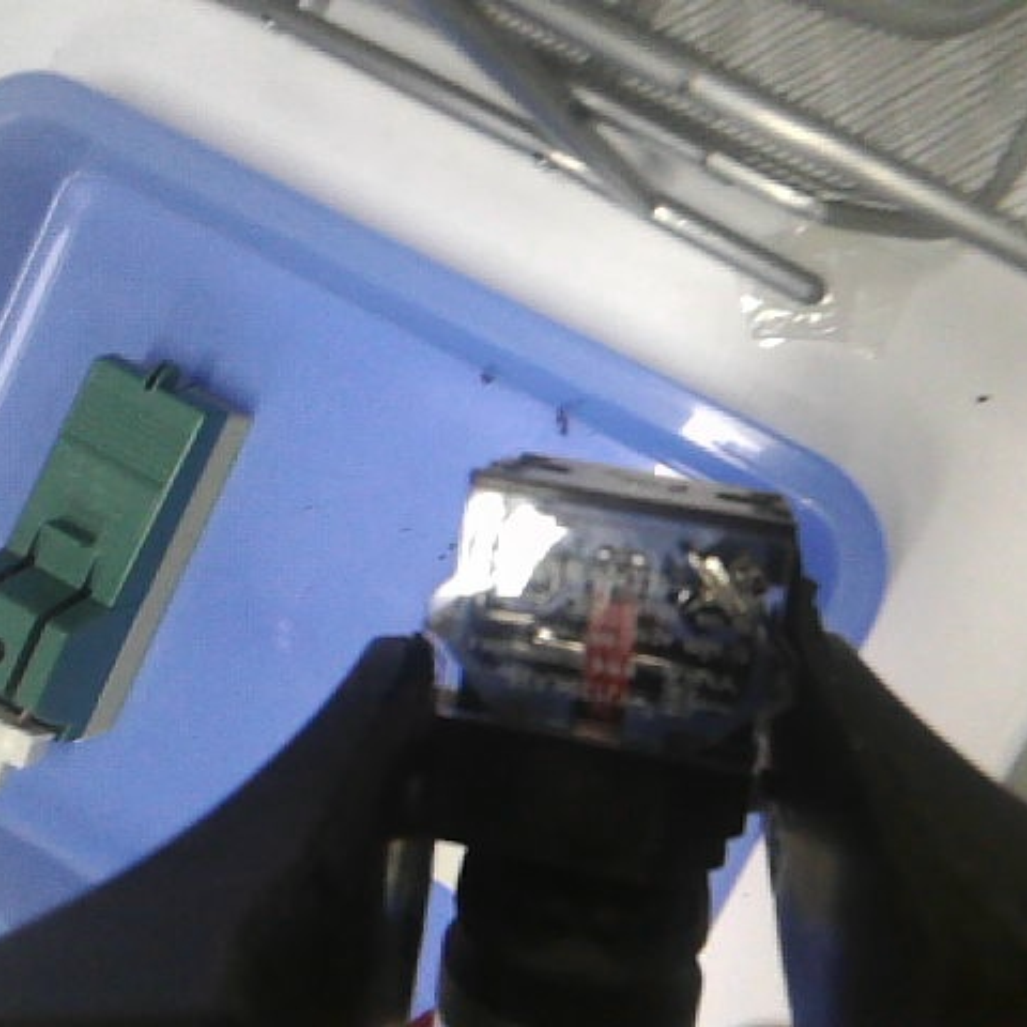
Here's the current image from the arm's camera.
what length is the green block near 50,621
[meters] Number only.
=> 0.112
